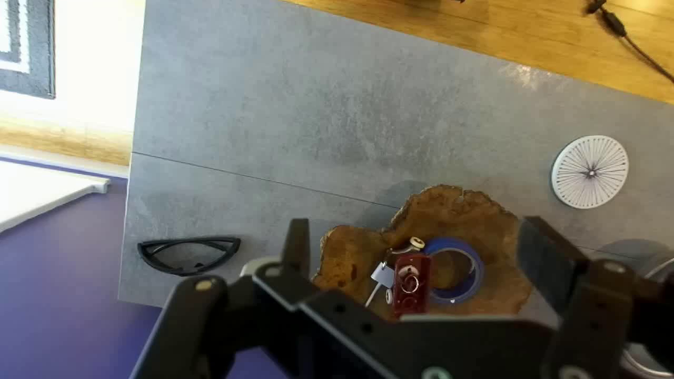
**Question:** What would you say the width of the white disc at (590, 171) is?
**Answer:** Best guess: 107 mm.

**Question:** Guess how far the white disc at (590, 171) is from the lens.
**Answer:** I'd say 529 mm.

**Question:** At what distance from the camera does the blue tape roll at (473, 283) appear?
**Answer:** I'd say 527 mm.

**Question:** distance from the white disc at (590, 171) to the blue tape roll at (473, 283)?
**Answer:** ~221 mm

